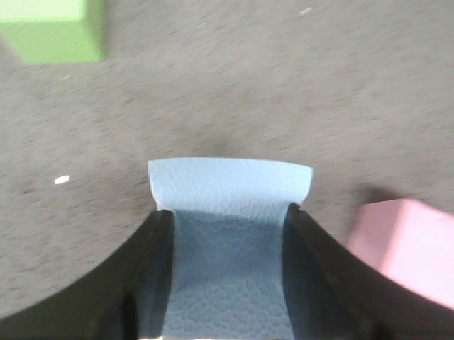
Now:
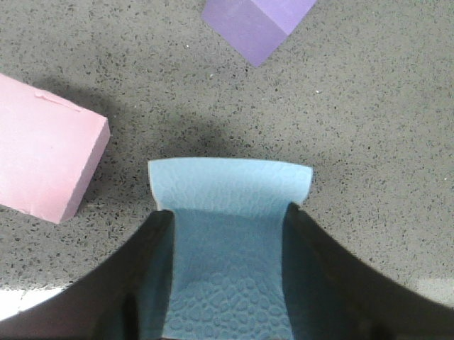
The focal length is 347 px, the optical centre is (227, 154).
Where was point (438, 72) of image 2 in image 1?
out of view
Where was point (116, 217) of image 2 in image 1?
hidden
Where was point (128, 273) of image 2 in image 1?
on the gripper
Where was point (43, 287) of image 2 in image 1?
out of view
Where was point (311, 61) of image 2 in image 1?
out of view
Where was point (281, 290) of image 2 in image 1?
moved
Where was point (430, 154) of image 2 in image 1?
out of view
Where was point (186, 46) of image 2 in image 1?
out of view
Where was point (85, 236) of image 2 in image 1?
hidden
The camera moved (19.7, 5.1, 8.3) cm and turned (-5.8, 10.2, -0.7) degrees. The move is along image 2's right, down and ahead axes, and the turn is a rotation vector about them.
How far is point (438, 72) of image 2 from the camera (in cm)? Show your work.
Match in image 1: out of view, so can't triangulate
Depth by eye ≈ 33.6 cm
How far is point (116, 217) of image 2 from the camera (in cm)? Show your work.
Match in image 1: hidden, so can't triangulate
Depth by eye ≈ 23.9 cm
